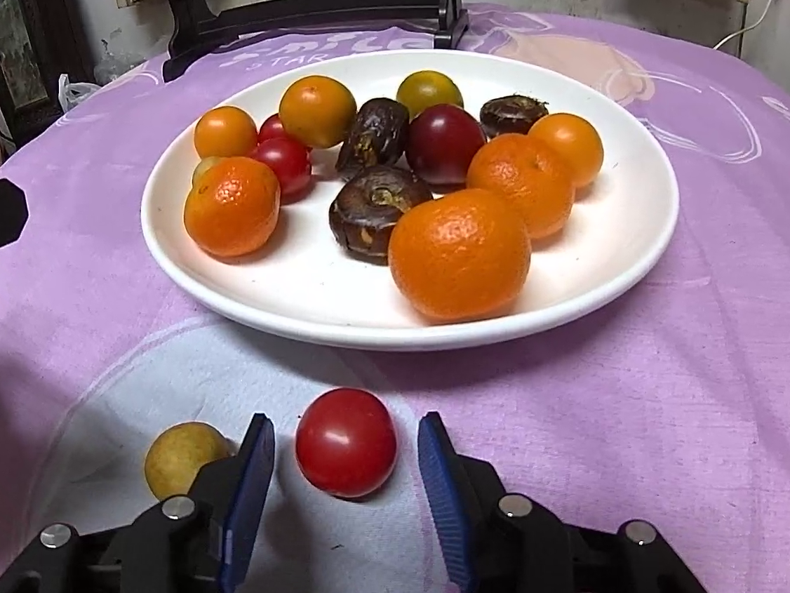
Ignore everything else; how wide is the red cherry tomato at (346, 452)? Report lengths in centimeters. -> 2.8
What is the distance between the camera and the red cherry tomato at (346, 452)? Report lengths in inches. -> 4.2
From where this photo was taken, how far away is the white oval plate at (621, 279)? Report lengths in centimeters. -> 10.7
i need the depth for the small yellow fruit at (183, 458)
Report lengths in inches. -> 4.3
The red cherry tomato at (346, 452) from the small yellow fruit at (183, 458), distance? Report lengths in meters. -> 0.046
